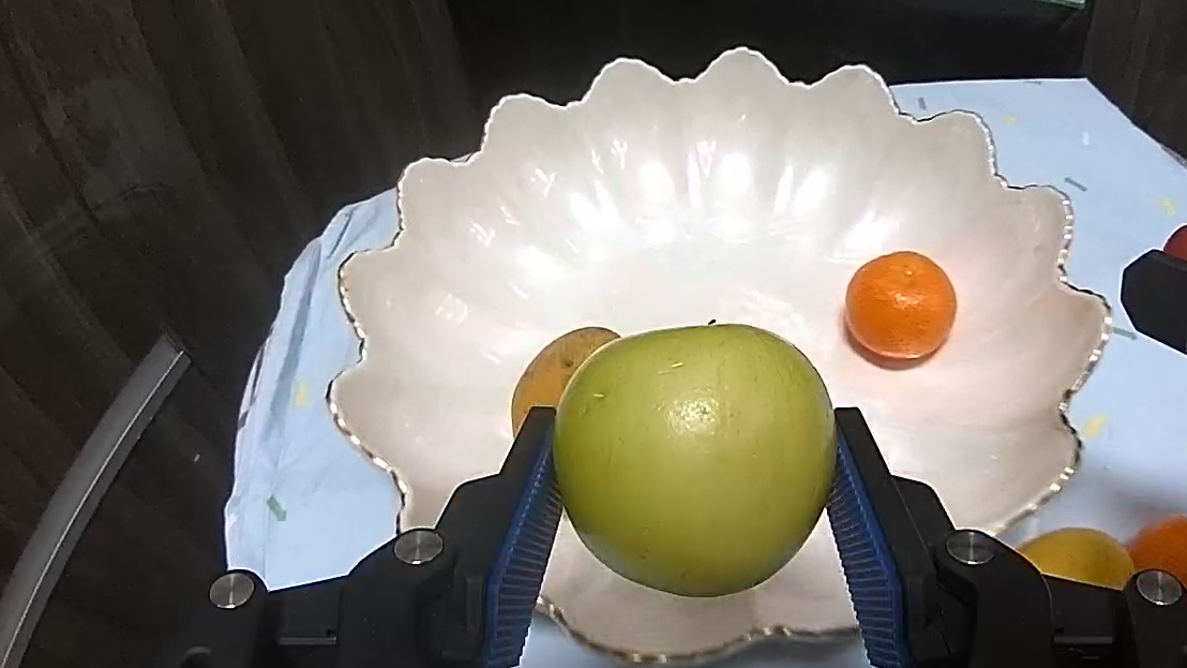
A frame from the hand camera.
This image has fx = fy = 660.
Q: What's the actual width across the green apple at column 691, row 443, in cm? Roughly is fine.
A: 4 centimetres.
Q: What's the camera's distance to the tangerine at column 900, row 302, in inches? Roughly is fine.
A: 9 inches.
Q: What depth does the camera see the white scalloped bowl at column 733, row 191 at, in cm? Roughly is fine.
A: 33 centimetres.
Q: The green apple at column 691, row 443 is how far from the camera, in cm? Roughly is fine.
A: 9 centimetres.
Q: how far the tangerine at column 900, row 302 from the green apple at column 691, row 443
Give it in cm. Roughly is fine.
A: 17 centimetres.
